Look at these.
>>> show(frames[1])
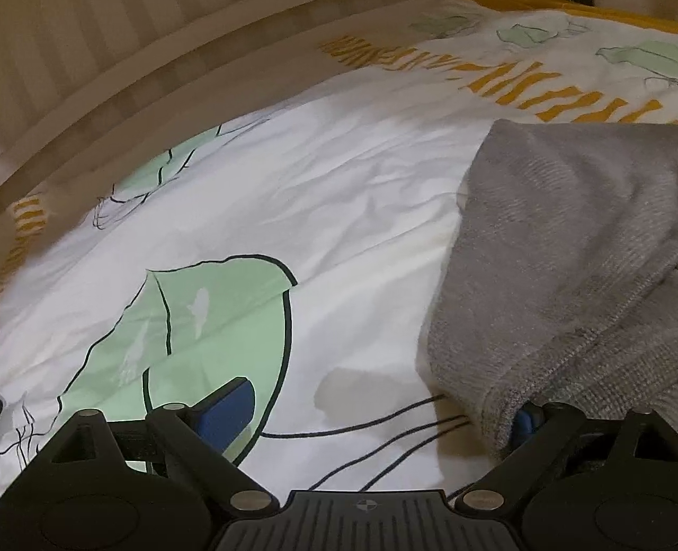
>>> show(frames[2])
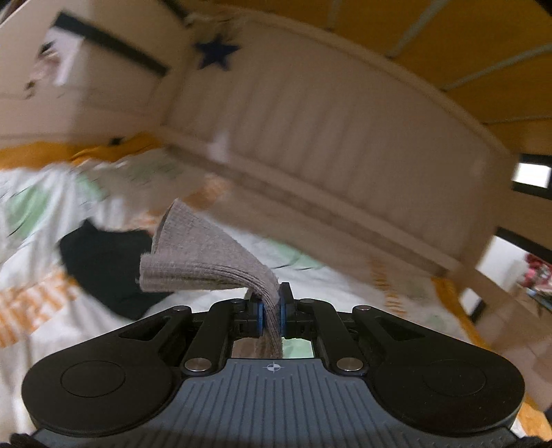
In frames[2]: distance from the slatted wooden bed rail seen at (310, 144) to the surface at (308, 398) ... 48.8 inches
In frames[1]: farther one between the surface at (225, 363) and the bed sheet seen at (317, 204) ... the bed sheet seen at (317, 204)
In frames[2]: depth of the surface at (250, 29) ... 40.3 inches
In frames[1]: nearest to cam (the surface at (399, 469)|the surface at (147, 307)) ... the surface at (399, 469)
